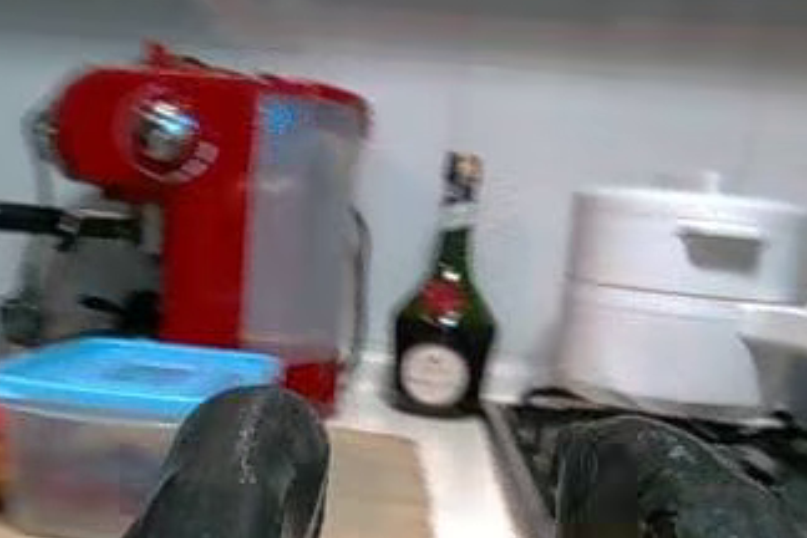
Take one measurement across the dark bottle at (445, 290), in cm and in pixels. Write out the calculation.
Actual size ≈ 23.9 cm
Endpoints: (441, 415), (450, 156)
Size in the image = √((450 - 441)² + (415 - 156)²) = 259 px
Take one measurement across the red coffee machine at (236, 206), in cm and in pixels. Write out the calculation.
Actual size ≈ 28.4 cm
Endpoints: (41, 121), (352, 257)
Size in the image = √((352 - 41)² + (257 - 121)²) = 339 px
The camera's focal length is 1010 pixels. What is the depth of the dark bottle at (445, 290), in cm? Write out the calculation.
Depth = focal length · actual size / size in the image = 1010 · 23.9 / 259 = 93.2 cm
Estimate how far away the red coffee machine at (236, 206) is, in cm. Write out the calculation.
Depth = focal length · actual size / size in the image = 1010 · 28.4 / 339 = 84.6 cm
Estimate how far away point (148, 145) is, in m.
0.811
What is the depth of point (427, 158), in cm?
102.3
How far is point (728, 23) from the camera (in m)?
0.987
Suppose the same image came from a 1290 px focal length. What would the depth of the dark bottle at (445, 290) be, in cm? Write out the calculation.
Depth = focal length · actual size / size in the image = 1290 · 23.9 / 259 = 119.0 cm
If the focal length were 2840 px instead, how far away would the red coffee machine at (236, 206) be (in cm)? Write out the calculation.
Depth = focal length · actual size / size in the image = 2840 · 28.4 / 339 = 237.9 cm
